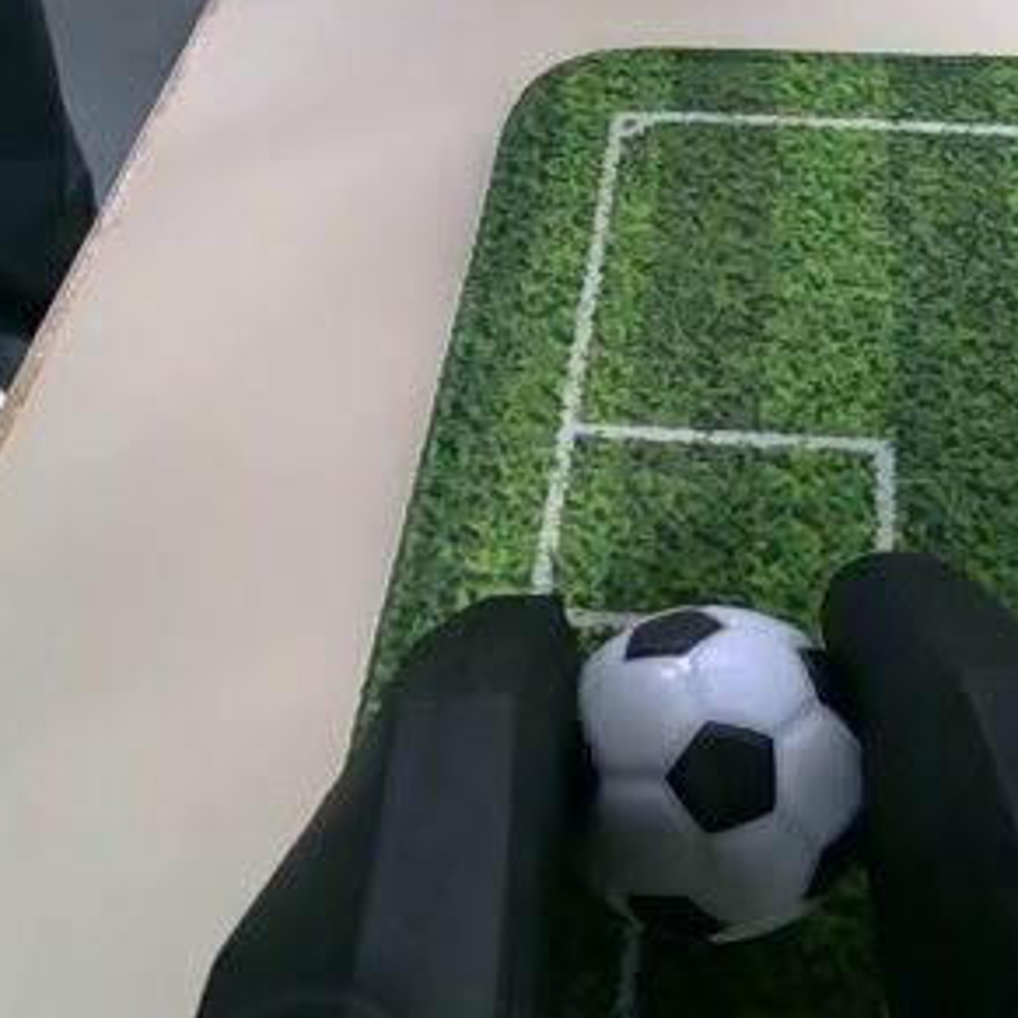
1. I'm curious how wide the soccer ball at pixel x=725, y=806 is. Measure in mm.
approx. 16 millimetres
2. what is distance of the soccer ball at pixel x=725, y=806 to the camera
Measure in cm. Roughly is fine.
approx. 8 centimetres
